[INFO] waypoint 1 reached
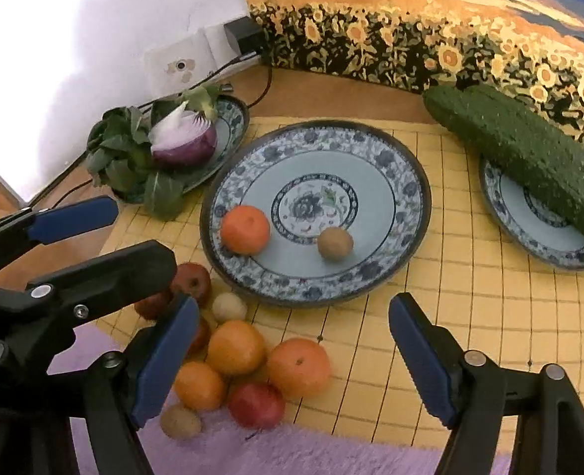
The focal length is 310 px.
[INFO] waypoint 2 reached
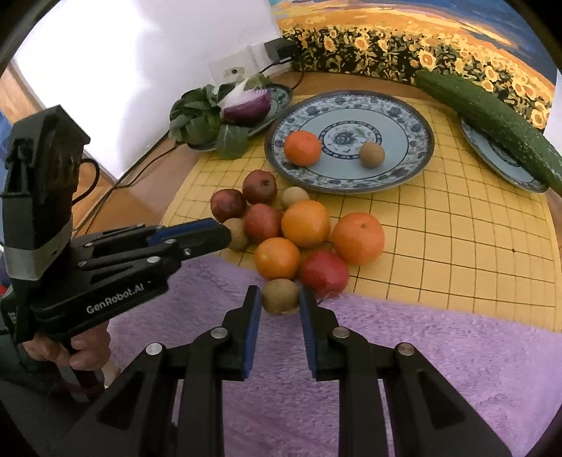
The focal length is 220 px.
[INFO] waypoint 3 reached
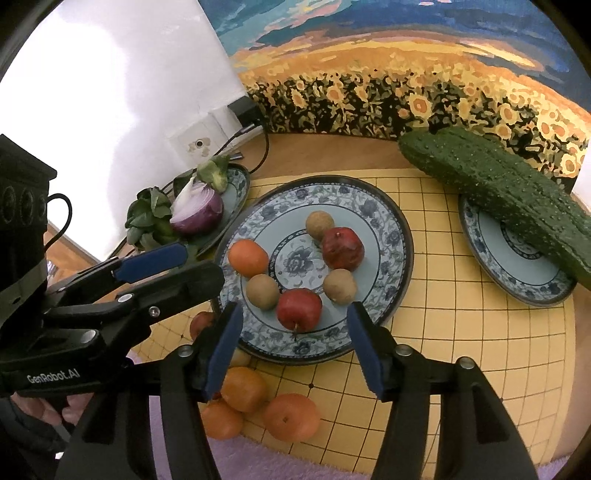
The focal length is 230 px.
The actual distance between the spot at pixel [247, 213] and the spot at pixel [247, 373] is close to 159 millimeters.
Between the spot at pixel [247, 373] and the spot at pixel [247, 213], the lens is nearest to the spot at pixel [247, 373].
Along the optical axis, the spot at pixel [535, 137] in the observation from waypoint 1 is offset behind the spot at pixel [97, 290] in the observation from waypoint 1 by 91 millimeters.
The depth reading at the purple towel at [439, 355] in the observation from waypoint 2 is 92 millimeters.
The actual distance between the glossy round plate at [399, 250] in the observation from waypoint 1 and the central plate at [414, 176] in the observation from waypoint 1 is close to 66 millimeters.
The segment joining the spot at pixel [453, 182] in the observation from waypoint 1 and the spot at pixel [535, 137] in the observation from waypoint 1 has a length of 83 millimeters.
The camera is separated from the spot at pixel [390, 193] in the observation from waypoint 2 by 165 millimeters.
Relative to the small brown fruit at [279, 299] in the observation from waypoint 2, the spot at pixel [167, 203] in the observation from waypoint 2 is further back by 147 millimeters.
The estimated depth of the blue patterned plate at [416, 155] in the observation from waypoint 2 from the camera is 161 millimeters.
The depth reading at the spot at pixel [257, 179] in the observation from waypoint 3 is 303 millimeters.
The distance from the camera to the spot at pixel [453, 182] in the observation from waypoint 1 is 226 millimeters.
